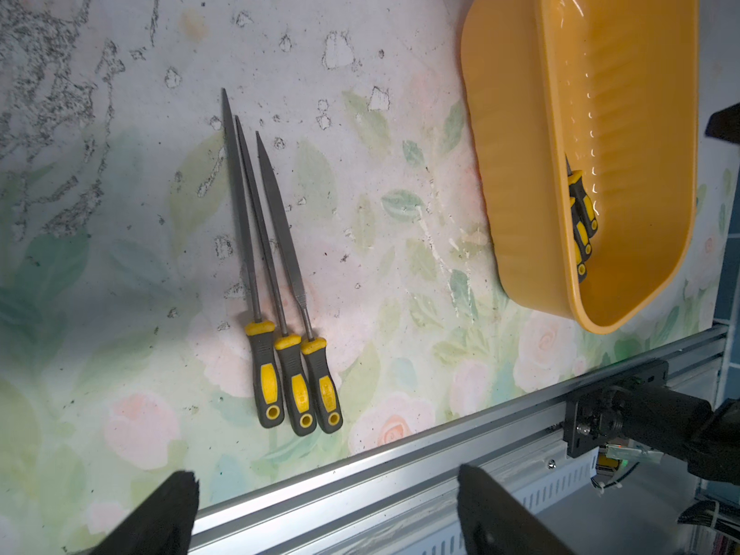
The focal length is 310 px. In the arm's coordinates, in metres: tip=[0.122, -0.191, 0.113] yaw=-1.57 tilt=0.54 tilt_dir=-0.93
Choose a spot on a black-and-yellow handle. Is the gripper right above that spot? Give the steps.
Black-and-yellow handle: at (324, 396)
Where the gripper would land: (258, 362)
Gap right in the picture ~ 0.039 m
Gap up in the picture ~ -0.026 m
Picture right, in the arm's axes = (cos(yaw), sin(yaw)) = (cos(-1.57), sin(-1.57)) = (0.001, -1.000)
Picture up, in the arm's axes = (-sin(yaw), cos(yaw)) = (1.000, 0.001)
Move = gap right * picture right + gap up * picture up = 0.039 * (0.001, -1.000) + (-0.026) * (1.000, 0.001) = (-0.026, -0.039) m
Goal = tip + move = (0.122, -0.191) + (-0.026, -0.039) = (0.096, -0.230) m
Distance to move = sqrt((-0.026)**2 + (-0.039)**2) = 0.047 m
Lined up (within 0.02 m)? 0.047 >= 0.02, so no
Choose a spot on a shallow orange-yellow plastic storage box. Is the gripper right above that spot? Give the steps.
Shallow orange-yellow plastic storage box: at (581, 74)
Where the gripper would land: (258, 362)
Gap right in the picture ~ 0.275 m
Gap up in the picture ~ 0.191 m
Picture right, in the arm's axes = (cos(yaw), sin(yaw)) = (cos(-1.57), sin(-1.57)) = (0.001, -1.000)
Picture up, in the arm's axes = (-sin(yaw), cos(yaw)) = (1.000, 0.001)
Move = gap right * picture right + gap up * picture up = 0.275 * (0.001, -1.000) + 0.191 * (1.000, 0.001) = (0.191, -0.275) m
Goal = tip + move = (0.122, -0.191) + (0.191, -0.275) = (0.313, -0.466) m
Distance to move = sqrt(0.191**2 + (-0.275)**2) = 0.335 m
Lined up (within 0.02 m)? 0.335 >= 0.02, so no
